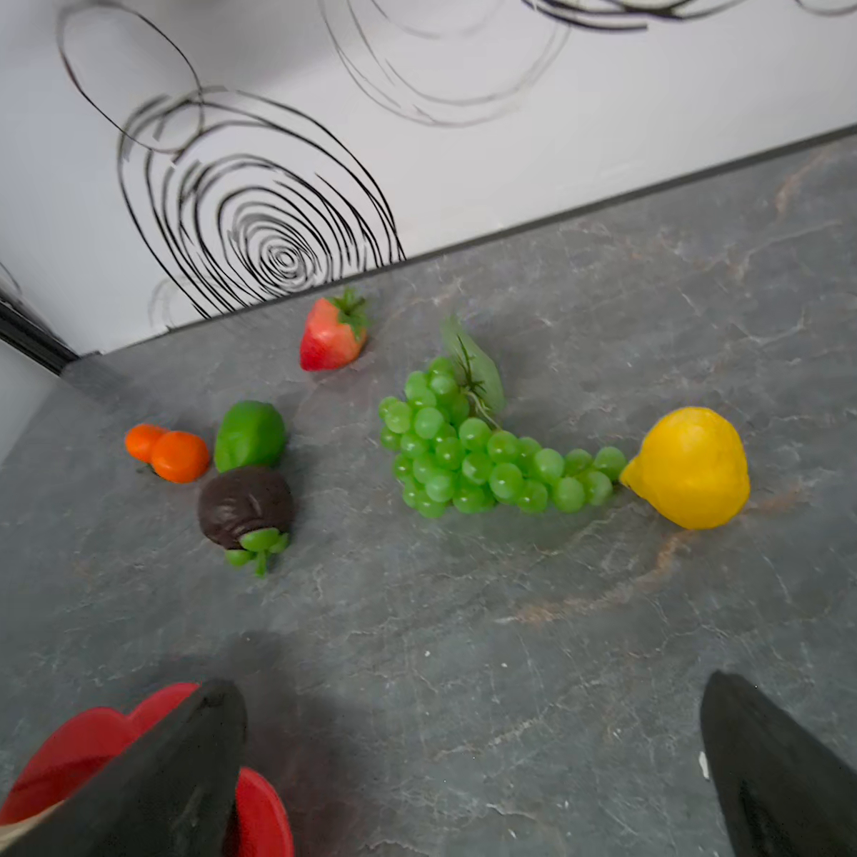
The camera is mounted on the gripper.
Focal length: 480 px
* **required lateral move for the pear at [690, 468]:** right
* **TCP approach offset of the grapes at [469, 459]:** 17 cm
* **remaining stroke from the gripper tips to the pear at [690, 468]:** 13 cm
